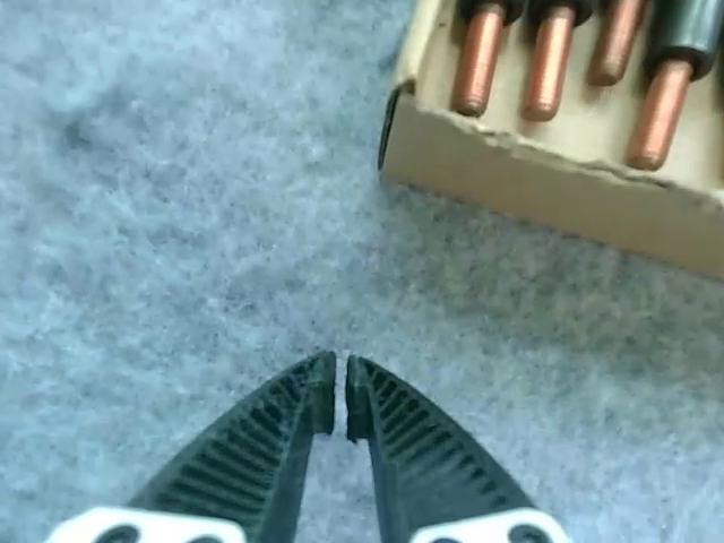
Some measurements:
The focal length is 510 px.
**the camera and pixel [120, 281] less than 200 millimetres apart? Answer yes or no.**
yes

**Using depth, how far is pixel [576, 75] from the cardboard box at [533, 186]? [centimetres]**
About 5.9 centimetres.

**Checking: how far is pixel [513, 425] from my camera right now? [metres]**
Pixel [513, 425] sits about 0.137 metres away.

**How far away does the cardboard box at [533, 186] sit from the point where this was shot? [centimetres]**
About 11.4 centimetres from the camera.

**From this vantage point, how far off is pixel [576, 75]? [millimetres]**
Somewhere near 151 millimetres.

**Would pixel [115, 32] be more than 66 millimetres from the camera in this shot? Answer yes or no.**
yes

